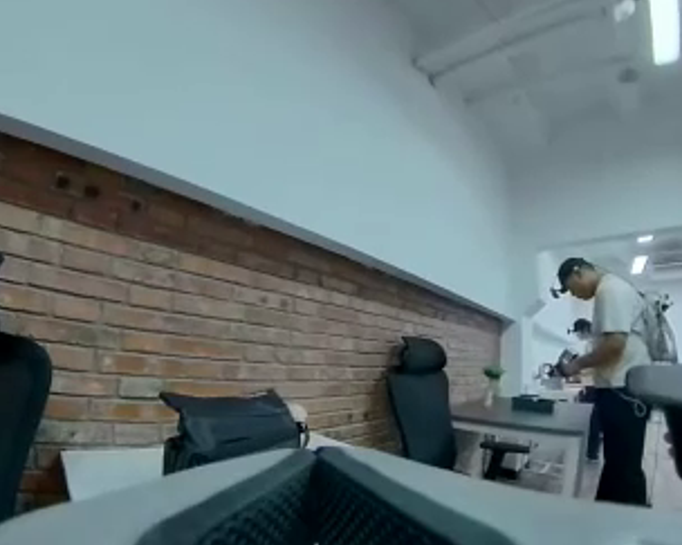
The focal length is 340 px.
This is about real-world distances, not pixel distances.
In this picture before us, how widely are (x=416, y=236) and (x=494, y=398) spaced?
1.44m

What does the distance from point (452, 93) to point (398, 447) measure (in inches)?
93.04

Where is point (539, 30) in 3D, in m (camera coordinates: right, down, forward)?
(1.119, -1.356, 1.542)

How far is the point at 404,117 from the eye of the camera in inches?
65.15

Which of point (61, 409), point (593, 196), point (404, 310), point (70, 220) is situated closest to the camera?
point (61, 409)

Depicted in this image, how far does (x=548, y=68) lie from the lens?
219.0 centimetres

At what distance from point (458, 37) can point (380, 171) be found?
1.17 meters

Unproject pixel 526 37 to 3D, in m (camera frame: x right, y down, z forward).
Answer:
(1.063, -1.343, 1.606)

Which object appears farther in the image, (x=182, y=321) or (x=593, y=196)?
(x=593, y=196)

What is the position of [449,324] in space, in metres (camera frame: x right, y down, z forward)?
(0.691, 0.323, 2.087)

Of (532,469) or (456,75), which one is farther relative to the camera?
(532,469)

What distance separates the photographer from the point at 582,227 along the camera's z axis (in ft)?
8.85

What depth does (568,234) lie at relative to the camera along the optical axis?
2.77 m

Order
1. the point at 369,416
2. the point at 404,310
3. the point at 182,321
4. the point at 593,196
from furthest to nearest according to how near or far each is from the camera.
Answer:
the point at 593,196 → the point at 404,310 → the point at 369,416 → the point at 182,321

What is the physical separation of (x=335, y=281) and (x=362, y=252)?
0.553 ft

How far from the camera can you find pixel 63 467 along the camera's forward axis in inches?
20.17

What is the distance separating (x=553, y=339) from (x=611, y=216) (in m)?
1.82

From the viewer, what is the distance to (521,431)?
1452mm

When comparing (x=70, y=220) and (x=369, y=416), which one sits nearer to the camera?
(x=70, y=220)

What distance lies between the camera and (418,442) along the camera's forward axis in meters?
1.33

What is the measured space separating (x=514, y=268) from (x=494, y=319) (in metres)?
0.57

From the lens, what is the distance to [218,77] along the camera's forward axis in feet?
2.80

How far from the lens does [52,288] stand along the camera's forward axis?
24.32 inches
